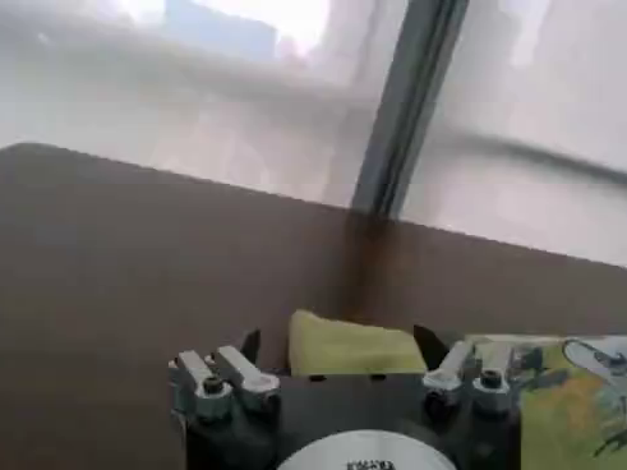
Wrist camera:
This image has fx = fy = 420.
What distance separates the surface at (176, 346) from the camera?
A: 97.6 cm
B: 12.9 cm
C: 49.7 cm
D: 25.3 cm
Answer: D
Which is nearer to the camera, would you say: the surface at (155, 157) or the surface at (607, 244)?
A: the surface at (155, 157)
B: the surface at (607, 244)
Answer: A
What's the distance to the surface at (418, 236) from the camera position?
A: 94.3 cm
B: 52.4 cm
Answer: B
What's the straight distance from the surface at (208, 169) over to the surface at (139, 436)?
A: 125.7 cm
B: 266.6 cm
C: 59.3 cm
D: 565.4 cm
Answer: C
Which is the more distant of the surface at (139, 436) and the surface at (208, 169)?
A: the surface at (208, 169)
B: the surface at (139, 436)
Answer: A
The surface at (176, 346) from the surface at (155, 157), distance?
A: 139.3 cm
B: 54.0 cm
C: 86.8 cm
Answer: B
